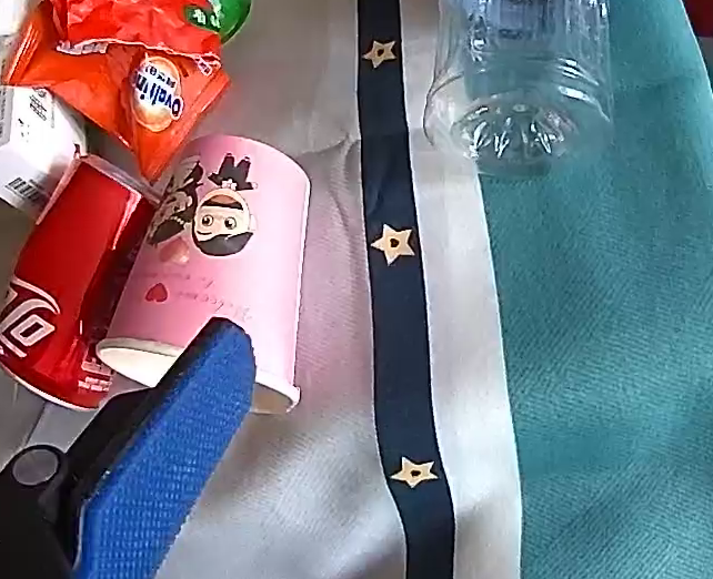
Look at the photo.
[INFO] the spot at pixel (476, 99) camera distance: 0.217 m
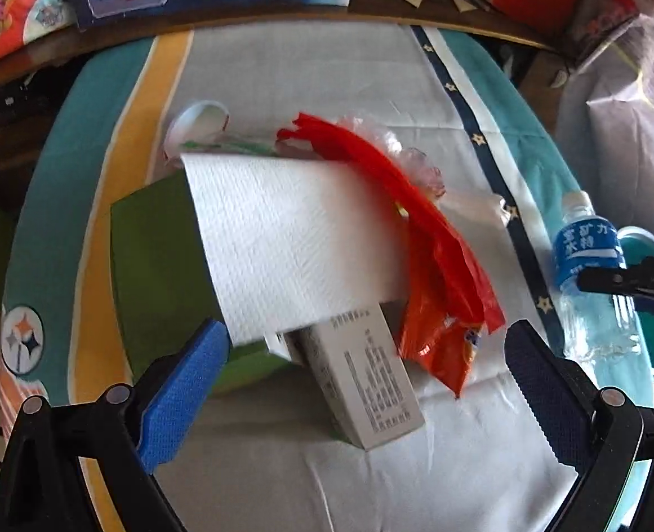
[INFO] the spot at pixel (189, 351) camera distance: 0.092 m
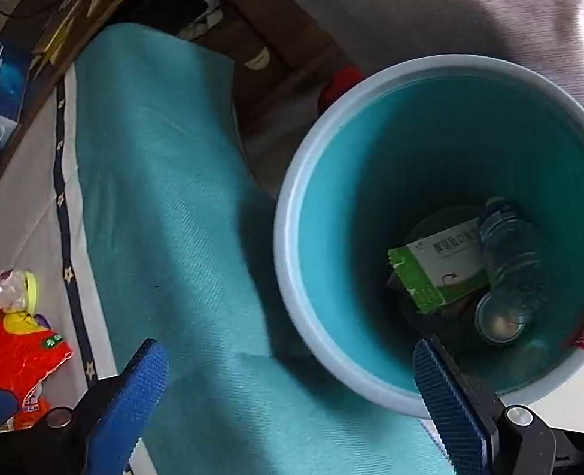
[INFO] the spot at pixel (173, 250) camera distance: 0.227 m
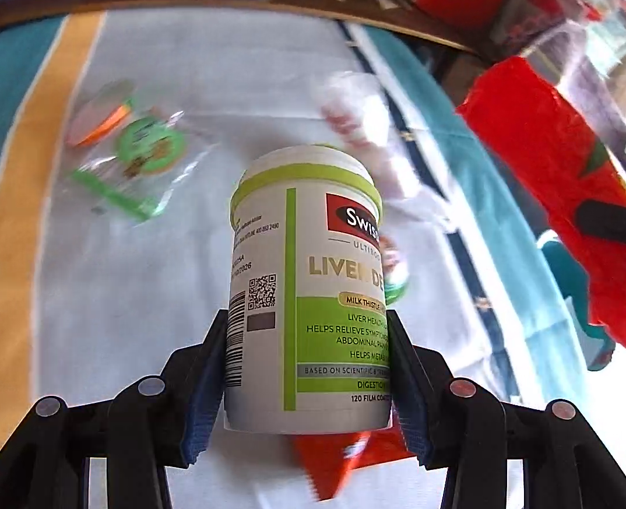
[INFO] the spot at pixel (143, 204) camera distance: 0.206 m
